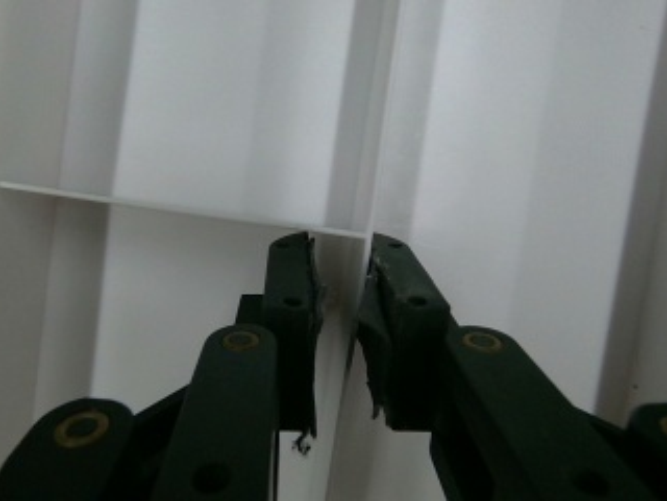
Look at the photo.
From where the picture was taken, point (257, 387) is about 60 mm away.
Measured in 3D, the distance from point (144, 122) to point (257, 387) is 127 mm.
The distance from the camera to point (574, 370) is 166 mm.
From where the picture was taken, point (159, 414) is about 63 mm away.
From the look of it, point (144, 122) is 154 mm from the camera.
A straight line from point (574, 370) to point (88, 211) would be 181 mm long.
